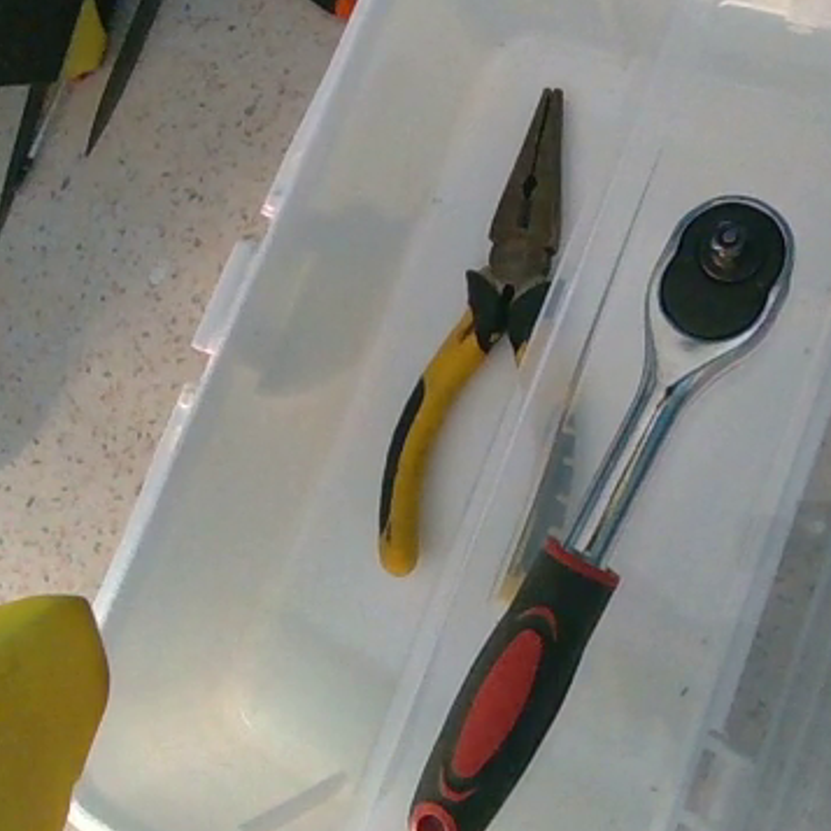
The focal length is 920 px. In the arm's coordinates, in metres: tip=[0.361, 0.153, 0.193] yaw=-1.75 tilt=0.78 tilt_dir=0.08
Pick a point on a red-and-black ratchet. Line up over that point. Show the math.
Red-and-black ratchet: pixel (599, 545)
Where the gripper would land: (705, 594)
Error right in the image ≈ -0.014 m
Error up in the image ≈ 0.012 m
Image right, in the arm's axes = (cos(yaw), sin(yaw)) = (cos(-1.75), sin(-1.75)) = (-0.178, -0.984)
Image up, in the arm's axes = (-sin(yaw), cos(yaw)) = (0.984, -0.178)
Move = error right × image right + error up × image up = -0.014 × (-0.178, -0.984) + 0.012 × (0.984, -0.178) = (0.014, 0.012) m
Target = tip + move = (0.361, 0.153) + (0.014, 0.012) = (0.375, 0.165) m
Length of the move = √(0.014² + 0.012²) = 0.018 m
Lined up before the move (within 0.02 m)? 0.018 < 0.02, so yes
